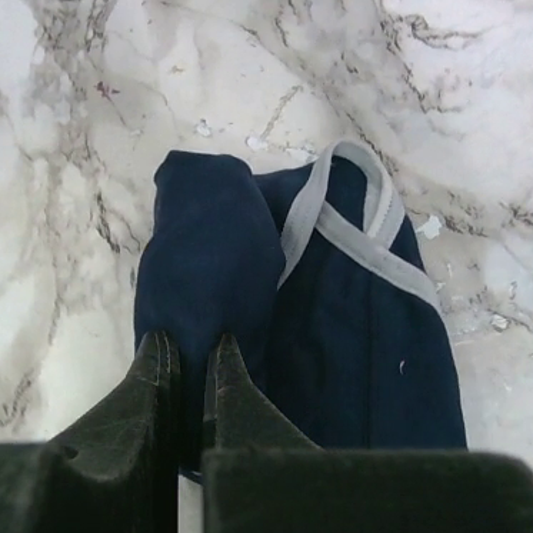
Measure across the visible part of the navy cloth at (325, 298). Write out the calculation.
Real size ≈ 8.3 cm
Opposite edges: (135, 313), (434, 291)
Size in the image = √((434 - 135)² + (313 - 291)²) = 300 px
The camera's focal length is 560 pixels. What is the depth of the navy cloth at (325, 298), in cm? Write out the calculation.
Depth = focal length × real size / size in the image = 560 × 8.3 / 300 = 15.5 cm
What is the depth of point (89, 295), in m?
0.206
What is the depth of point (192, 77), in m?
0.233
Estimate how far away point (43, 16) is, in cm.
28.8
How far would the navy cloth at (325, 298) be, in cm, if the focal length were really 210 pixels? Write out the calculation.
Depth = focal length × real size / size in the image = 210 × 8.3 / 300 = 5.8 cm
